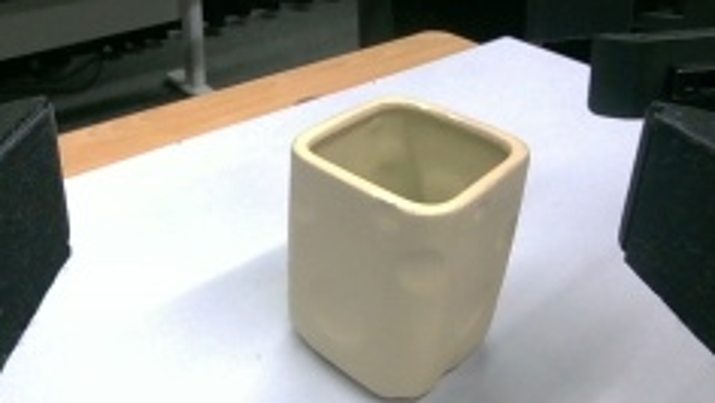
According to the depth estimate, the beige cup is 244 millimeters from the camera.
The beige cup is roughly 95 millimeters across.
